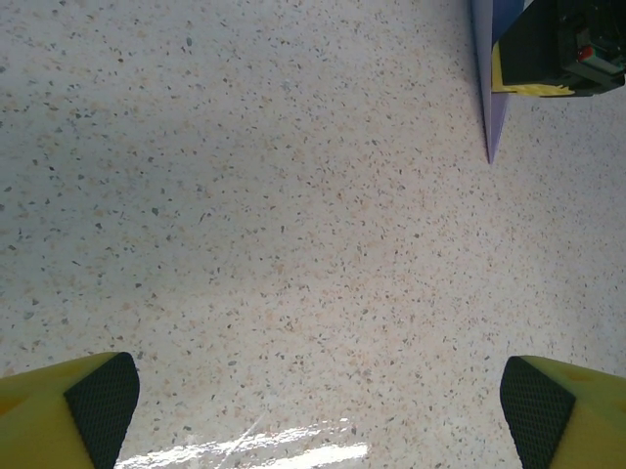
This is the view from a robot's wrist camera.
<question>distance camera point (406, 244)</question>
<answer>27.2 cm</answer>
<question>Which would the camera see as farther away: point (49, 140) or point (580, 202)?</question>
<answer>point (580, 202)</answer>
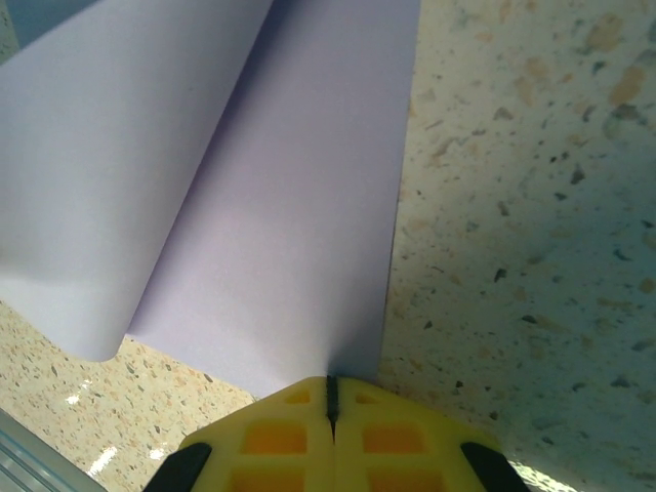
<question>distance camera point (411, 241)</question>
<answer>7.2 cm</answer>
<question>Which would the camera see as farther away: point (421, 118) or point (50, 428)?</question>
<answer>point (50, 428)</answer>
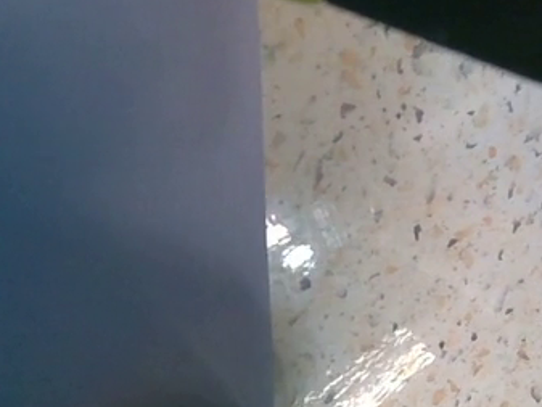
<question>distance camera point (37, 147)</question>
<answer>6.9 cm</answer>
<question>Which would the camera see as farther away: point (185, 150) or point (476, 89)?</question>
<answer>point (476, 89)</answer>
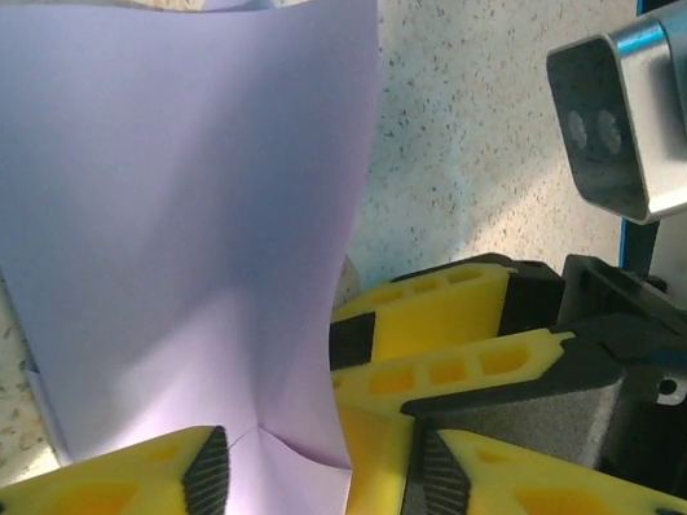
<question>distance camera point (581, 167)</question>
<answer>13.4 cm</answer>
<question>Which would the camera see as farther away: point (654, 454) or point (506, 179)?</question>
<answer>point (506, 179)</answer>
